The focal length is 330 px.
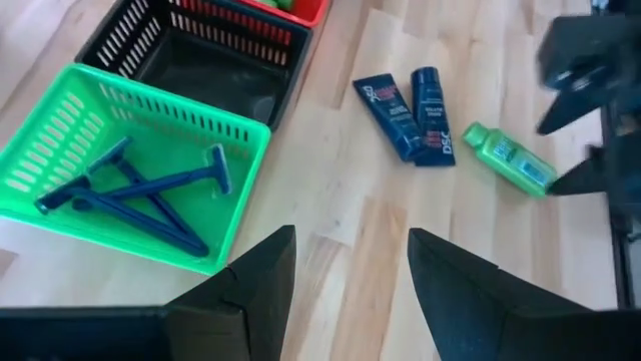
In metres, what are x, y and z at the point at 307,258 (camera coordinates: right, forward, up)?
(-0.013, 0.277, -0.063)

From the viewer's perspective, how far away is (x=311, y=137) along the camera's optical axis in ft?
1.033

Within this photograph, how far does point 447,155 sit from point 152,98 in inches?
10.76

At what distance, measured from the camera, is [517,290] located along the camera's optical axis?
64mm

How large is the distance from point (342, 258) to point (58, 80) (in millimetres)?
250

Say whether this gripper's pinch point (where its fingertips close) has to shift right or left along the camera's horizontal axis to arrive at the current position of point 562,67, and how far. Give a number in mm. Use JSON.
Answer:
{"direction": "right", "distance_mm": 151}

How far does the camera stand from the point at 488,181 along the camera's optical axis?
341 mm

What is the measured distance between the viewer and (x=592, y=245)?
0.343 metres

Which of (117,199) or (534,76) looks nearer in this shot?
(117,199)

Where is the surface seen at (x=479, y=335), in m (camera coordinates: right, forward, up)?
(0.033, 0.067, -0.032)

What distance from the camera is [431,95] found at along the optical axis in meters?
0.332

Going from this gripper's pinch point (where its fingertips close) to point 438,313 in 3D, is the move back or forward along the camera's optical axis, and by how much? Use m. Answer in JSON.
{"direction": "back", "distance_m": 0.025}

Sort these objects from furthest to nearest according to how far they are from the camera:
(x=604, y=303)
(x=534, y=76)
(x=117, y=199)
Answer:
(x=534, y=76)
(x=604, y=303)
(x=117, y=199)

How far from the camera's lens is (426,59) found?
38.0cm

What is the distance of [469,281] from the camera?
0.230 ft

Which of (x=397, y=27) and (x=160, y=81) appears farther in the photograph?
(x=397, y=27)

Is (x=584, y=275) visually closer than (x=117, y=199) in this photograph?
No

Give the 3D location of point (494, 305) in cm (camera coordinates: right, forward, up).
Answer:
(3.3, 6.2, -2.3)

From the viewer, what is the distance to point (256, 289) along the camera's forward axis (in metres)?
0.064

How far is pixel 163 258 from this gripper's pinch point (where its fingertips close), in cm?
14.8

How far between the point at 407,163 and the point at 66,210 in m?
0.293

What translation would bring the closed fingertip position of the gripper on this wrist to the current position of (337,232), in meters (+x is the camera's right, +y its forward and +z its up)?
(0.002, 0.180, -0.024)

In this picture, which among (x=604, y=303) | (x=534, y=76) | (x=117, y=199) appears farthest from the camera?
(x=534, y=76)

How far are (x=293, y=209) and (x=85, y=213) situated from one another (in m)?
0.161

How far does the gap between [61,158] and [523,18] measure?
557 mm

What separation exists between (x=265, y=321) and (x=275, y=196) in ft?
0.726

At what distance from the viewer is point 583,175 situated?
10.24 inches
